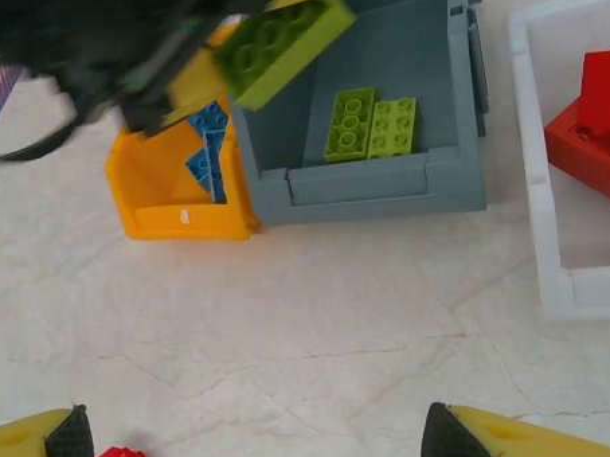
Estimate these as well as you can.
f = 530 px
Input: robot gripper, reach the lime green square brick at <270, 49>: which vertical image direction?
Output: up
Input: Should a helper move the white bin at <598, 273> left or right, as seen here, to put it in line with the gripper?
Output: left
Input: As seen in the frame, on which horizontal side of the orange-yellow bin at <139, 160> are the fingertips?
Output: right
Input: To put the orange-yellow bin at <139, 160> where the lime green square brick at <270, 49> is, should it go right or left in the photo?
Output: right
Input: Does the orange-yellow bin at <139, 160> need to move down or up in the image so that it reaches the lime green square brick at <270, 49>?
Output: up
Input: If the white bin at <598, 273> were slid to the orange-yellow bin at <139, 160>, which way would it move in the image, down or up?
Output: up
